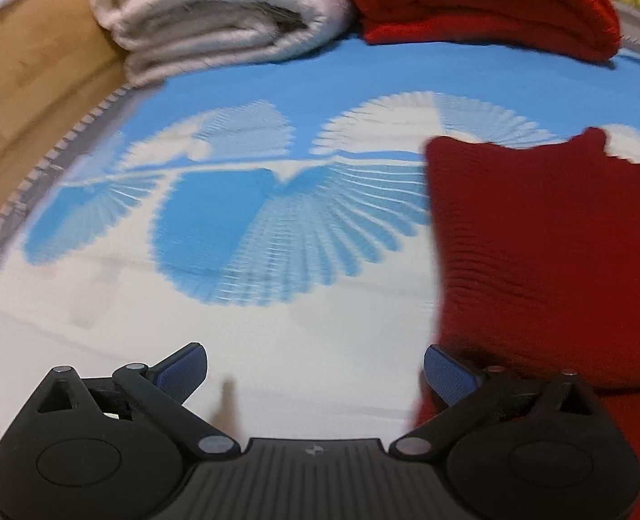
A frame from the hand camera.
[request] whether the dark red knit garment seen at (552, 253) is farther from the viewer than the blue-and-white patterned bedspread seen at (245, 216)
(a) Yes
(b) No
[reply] (b) No
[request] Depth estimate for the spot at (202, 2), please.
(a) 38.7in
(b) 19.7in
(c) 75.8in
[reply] (b) 19.7in
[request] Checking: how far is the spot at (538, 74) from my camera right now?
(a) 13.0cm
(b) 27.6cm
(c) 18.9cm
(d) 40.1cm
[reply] (d) 40.1cm
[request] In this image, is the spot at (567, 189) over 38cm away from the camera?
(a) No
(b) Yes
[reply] (a) No
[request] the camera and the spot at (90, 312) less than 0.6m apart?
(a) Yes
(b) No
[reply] (a) Yes
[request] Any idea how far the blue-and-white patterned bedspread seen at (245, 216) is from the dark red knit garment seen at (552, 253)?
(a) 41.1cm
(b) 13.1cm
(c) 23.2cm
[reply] (c) 23.2cm
